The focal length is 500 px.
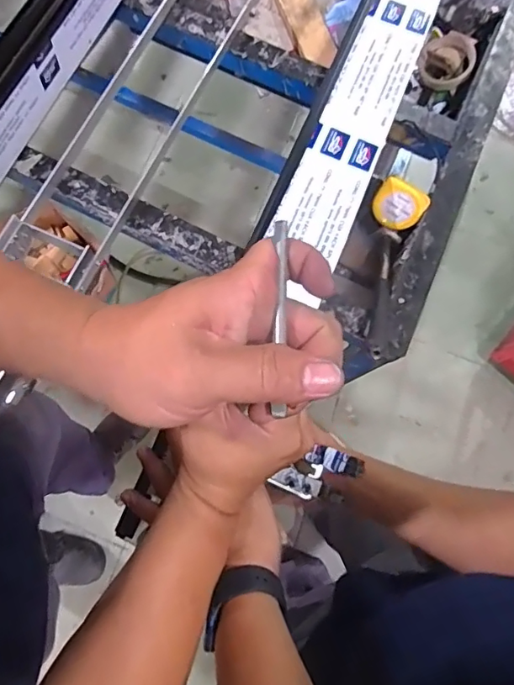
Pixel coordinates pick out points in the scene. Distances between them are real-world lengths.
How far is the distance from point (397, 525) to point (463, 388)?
106.3 cm

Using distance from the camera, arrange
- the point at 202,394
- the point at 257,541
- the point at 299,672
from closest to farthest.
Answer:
1. the point at 202,394
2. the point at 299,672
3. the point at 257,541

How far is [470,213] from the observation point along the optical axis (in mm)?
1706

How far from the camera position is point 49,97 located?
0.649 m

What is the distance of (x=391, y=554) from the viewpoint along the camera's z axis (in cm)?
72.8

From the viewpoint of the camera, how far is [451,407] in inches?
61.19

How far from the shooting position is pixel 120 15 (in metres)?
0.748

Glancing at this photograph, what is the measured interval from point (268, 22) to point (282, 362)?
913 mm

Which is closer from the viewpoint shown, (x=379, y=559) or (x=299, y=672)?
(x=299, y=672)

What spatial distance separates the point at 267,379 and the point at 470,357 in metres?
1.498

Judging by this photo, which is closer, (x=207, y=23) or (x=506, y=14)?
(x=207, y=23)

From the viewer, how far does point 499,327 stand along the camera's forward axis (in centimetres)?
159.2

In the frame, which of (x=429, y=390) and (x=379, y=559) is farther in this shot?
(x=429, y=390)

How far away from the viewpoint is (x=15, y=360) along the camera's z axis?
0.798ft

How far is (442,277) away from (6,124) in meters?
1.408

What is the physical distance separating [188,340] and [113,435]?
112.5cm

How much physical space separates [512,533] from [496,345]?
113.6 cm

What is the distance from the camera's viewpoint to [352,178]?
641 mm

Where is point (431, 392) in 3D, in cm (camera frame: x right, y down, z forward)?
(51.2, 13.5, 159.3)

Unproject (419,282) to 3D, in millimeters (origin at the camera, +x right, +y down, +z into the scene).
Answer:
(211, -86, 681)

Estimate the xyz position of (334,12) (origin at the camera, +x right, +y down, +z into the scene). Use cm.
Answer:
(13.9, -60.8, 85.8)

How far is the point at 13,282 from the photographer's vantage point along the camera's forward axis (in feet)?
0.825

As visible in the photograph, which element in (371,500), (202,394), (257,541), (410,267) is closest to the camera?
(202,394)
